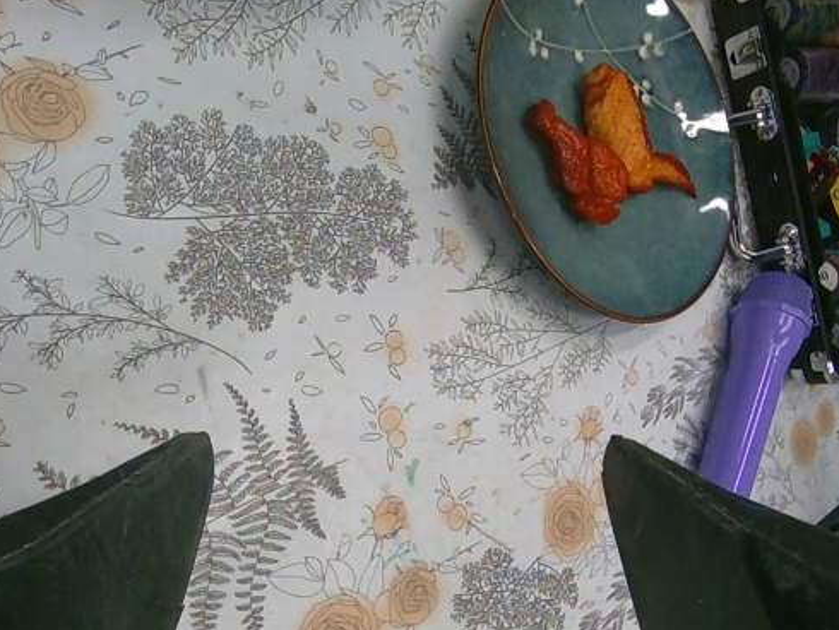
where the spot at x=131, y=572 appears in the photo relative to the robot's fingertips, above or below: below
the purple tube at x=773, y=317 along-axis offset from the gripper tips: 22.1 cm
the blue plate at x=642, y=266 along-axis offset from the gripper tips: 21.9 cm
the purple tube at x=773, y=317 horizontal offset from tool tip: 23.1 cm to the right
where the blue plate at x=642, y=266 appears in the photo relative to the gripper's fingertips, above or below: above
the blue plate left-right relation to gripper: right
